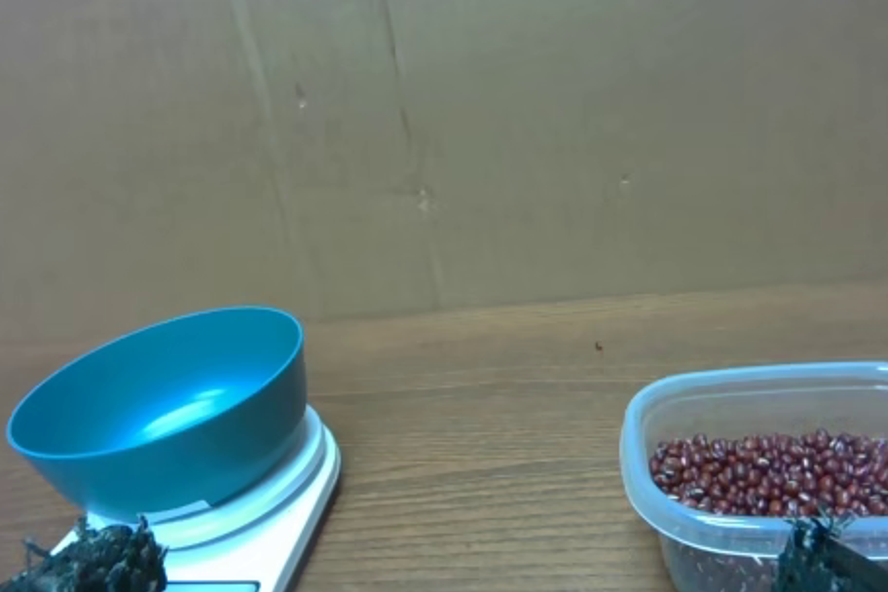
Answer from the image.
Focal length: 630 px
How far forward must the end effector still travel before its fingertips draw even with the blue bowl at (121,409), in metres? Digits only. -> 0.287
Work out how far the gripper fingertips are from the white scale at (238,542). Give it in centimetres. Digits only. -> 29.3
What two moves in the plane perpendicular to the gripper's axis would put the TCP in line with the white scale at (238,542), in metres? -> left 0.130 / down 0.179
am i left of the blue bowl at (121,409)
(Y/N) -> N
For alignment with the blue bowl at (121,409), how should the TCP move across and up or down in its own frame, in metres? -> left 0.238 / down 0.153
